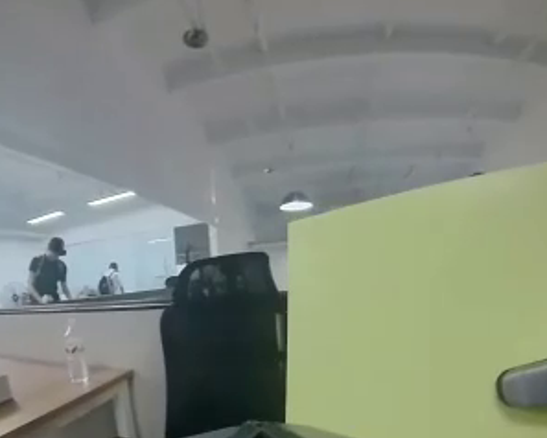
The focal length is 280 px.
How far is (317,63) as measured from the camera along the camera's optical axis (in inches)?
131.80

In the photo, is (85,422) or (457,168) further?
(457,168)

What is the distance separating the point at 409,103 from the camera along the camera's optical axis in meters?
3.953

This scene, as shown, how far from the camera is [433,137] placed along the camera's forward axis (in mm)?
4487

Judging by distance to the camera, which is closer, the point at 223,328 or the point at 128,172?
the point at 223,328

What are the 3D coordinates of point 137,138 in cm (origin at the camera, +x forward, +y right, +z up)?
(298.9, -151.6, 95.6)

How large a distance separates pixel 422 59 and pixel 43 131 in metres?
4.027

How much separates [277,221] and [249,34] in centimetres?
417.0

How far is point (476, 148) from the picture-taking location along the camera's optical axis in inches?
182.07

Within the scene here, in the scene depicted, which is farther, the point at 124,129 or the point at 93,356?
the point at 124,129

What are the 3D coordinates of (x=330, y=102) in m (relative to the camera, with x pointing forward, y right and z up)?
(4.026, 0.823, 1.712)

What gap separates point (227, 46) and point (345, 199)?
13.010 feet

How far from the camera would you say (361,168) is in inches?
212.13

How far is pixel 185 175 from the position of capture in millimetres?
4097

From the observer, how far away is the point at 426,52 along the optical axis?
9.745 ft

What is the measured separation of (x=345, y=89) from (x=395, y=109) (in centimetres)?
86.6

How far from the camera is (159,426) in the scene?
816mm

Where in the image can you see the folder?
(437, 313)
